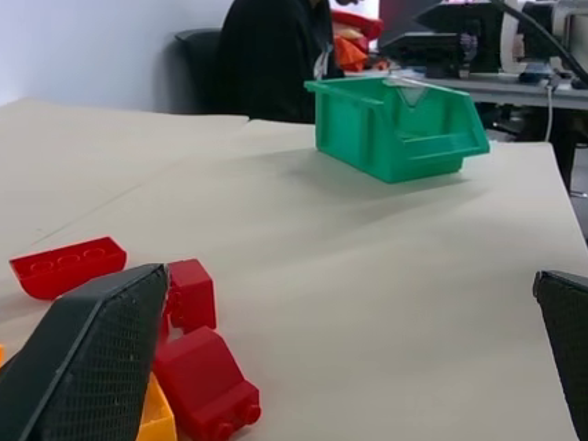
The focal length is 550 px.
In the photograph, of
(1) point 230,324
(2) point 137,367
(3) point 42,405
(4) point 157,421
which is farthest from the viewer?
(1) point 230,324

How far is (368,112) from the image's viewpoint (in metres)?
0.525

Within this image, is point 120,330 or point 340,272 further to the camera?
point 340,272

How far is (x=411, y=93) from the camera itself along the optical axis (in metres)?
0.576

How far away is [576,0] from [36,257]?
0.420 m

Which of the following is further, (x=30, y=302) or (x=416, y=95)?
(x=416, y=95)

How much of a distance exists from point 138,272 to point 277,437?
0.161 meters

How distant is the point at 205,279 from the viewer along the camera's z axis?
285 millimetres

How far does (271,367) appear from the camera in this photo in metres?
0.274

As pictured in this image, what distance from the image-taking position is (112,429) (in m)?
0.074

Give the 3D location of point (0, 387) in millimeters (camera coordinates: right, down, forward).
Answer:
(-34, 19, 62)

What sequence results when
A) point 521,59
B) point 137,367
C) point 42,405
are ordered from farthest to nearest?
point 521,59 > point 137,367 > point 42,405

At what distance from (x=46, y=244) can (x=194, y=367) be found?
235 millimetres

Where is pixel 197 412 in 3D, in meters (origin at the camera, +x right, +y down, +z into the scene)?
(-0.039, 0.078, 0.217)

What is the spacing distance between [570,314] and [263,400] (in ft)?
0.613

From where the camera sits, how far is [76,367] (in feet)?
0.213

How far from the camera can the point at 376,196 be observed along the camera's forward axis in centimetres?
51.2

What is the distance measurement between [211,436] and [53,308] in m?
0.159

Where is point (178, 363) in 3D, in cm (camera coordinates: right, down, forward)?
(-4.8, 6.0, 22.6)

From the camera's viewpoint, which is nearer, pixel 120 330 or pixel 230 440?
pixel 120 330

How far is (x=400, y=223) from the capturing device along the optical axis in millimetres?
450

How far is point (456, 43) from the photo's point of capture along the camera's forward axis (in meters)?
0.532

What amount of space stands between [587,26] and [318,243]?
0.856 feet
